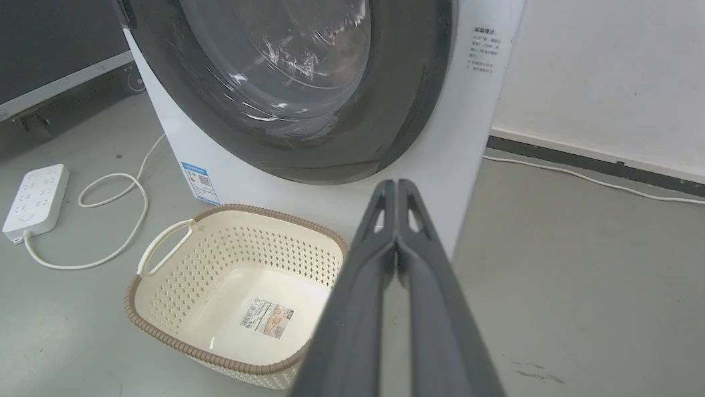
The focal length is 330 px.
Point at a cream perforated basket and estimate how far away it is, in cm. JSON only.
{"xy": [228, 301], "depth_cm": 60.7}
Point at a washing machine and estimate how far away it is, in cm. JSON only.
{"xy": [320, 41], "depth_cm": 45.0}
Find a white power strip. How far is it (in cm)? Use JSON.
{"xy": [35, 207], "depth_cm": 73.4}
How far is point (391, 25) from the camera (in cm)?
33.2
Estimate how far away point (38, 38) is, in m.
0.859
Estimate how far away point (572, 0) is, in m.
0.735
